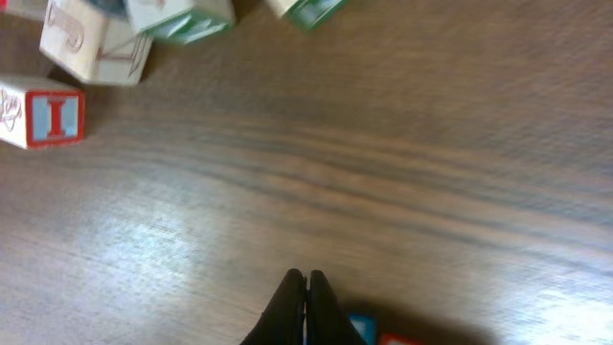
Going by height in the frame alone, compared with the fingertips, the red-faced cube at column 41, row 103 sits higher.
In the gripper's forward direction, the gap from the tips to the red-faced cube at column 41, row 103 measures 8 cm.
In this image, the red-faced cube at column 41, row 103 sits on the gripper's left.
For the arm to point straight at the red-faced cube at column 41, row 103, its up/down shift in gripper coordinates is 4 cm up.
